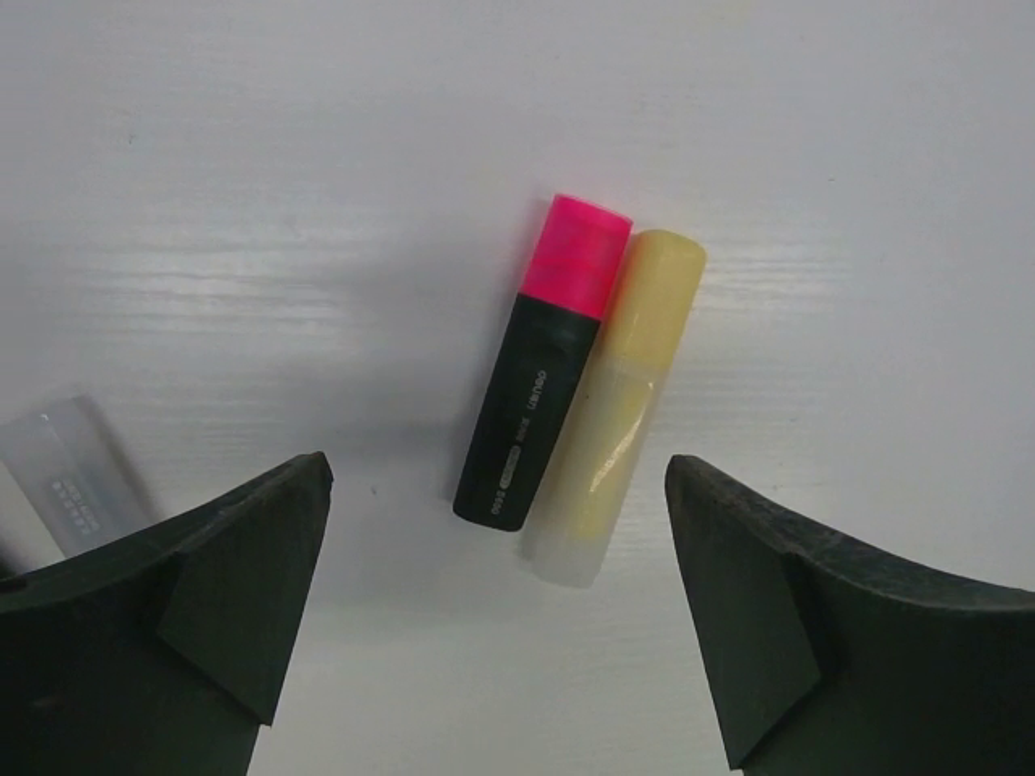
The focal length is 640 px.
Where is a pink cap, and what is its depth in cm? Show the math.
Location: (584, 238)
Endpoints: (561, 306), (594, 206)
Apparent span = √((594 - 561)² + (306 - 206)²) = 105 px
Actual span ≈ 3.1 cm
Depth = focal length × actual span / apparent span = 640 × 3.1 / 105 = 18.9 cm
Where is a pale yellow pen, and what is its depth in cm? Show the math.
Location: (584, 489)
Endpoints: (552, 581), (672, 233)
Apparent span = √((672 - 552)² + (581 - 233)²) = 368 px
Actual span ≈ 11.8 cm
Depth = focal length × actual span / apparent span = 640 × 11.8 / 368 = 20.5 cm
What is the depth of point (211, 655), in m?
0.096
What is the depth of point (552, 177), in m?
0.197
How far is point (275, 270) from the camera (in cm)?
18.7
